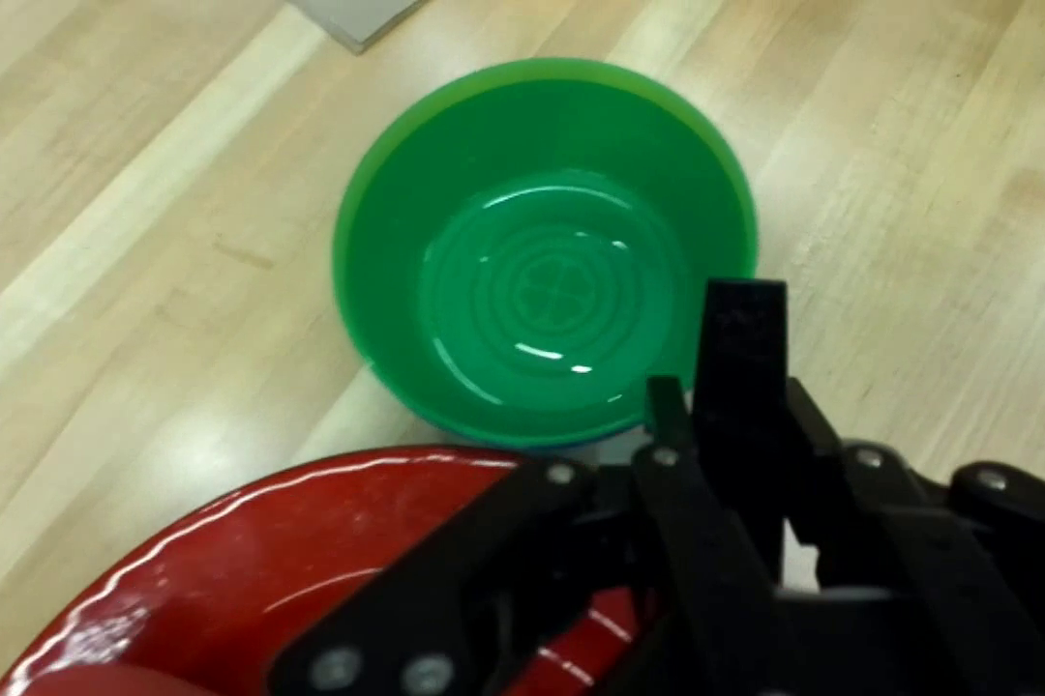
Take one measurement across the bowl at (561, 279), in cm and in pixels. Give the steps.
Actual span ≈ 12.3 cm
Edge pixels: (438, 427), (639, 74)
Apparent span = sqrt((639 - 438)^2 + (427 - 74)^2) = 406 px
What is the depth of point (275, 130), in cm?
29.1
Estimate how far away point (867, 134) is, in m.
0.279
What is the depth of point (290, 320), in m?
0.261
